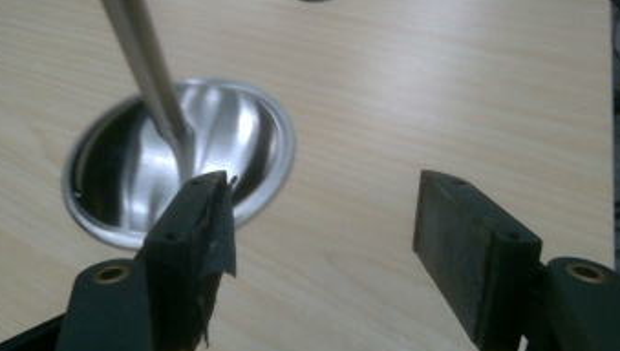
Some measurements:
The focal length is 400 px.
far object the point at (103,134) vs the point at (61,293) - the point at (103,134)
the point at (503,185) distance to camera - 22.7 centimeters
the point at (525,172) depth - 23.2 centimeters
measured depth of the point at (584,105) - 26.4 centimeters
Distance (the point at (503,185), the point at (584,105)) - 9.3 centimeters
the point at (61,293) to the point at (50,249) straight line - 3.1 centimeters
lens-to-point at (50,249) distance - 21.5 centimeters
